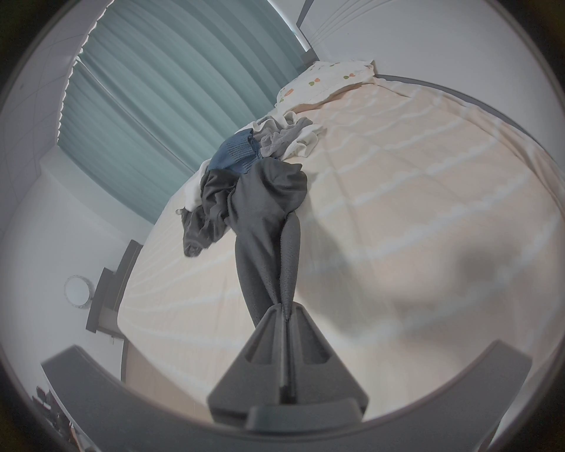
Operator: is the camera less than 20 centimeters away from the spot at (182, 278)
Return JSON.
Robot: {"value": false}
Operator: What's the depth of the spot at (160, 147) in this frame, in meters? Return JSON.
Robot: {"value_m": 1.347}
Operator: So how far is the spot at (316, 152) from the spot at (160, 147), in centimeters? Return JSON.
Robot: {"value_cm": 196.2}
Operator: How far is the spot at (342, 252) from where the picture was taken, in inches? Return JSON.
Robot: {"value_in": 6.3}
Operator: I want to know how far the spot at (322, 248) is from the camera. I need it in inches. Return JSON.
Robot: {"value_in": 7.0}
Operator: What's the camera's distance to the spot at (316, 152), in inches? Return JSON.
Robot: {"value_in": 11.7}
